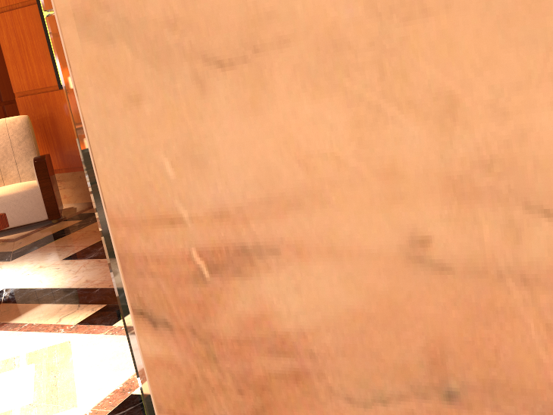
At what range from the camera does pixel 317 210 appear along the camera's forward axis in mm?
252

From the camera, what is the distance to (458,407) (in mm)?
249

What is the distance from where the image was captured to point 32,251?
511 cm

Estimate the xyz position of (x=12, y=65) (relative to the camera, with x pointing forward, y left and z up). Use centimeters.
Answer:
(661, 257, 138)

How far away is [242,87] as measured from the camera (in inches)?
9.8

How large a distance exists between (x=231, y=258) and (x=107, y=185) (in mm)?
65

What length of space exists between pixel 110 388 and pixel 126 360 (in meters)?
0.24

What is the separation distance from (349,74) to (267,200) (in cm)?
6

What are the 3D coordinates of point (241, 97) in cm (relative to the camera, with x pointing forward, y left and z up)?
(25, 1, 4)

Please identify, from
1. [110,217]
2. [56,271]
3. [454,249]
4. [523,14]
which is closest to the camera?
[523,14]

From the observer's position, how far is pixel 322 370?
0.27 metres

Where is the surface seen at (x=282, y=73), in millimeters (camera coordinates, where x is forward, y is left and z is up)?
(241, -2, 48)

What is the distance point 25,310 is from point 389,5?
3.87m

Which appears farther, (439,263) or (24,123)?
(24,123)

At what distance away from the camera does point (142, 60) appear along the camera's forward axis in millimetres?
266

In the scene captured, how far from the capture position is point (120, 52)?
0.88ft

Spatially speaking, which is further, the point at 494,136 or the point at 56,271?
the point at 56,271

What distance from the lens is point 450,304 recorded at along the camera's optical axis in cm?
24

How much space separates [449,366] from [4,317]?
12.6ft

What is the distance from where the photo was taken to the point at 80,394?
2.62 meters

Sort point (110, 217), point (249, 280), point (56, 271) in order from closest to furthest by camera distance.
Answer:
point (249, 280) → point (110, 217) → point (56, 271)

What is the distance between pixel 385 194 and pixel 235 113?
0.21ft

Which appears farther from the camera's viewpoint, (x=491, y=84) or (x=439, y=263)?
(x=439, y=263)
